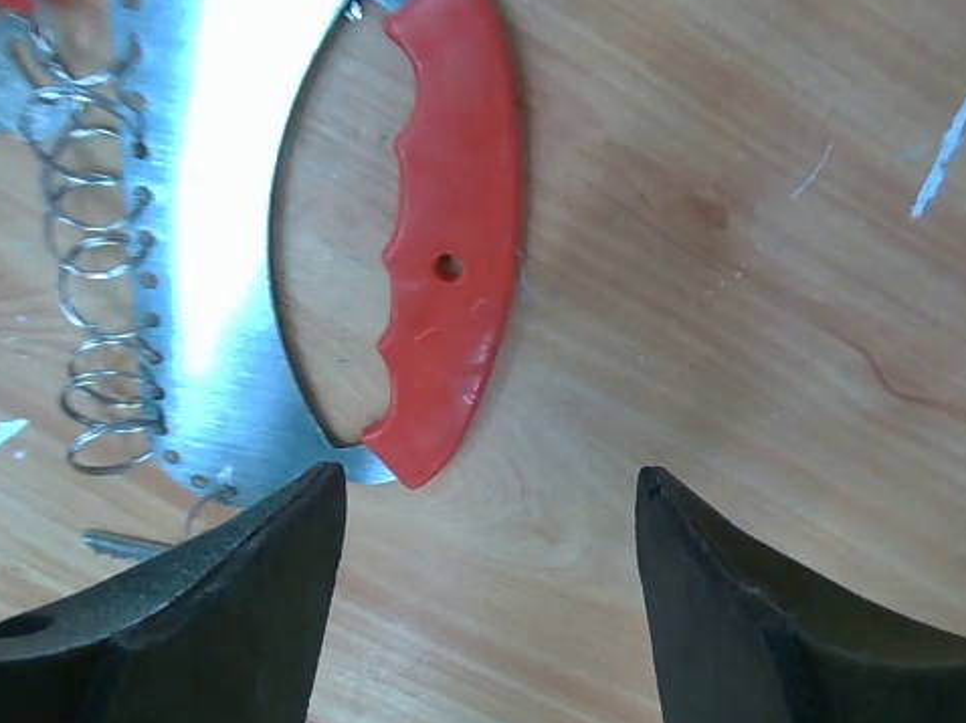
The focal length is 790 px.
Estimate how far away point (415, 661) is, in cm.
23.0
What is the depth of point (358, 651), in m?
0.231
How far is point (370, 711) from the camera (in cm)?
24.0
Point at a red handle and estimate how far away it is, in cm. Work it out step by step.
Location: (453, 251)
Edge pixels: (396, 225), (517, 231)
Size in pixels = √((517 - 396)² + (231 - 225)²) = 121 px
Real size ≈ 2.6 cm
Depth = focal length × real size / size in pixels = 790 × 2.6 / 121 = 17.0 cm
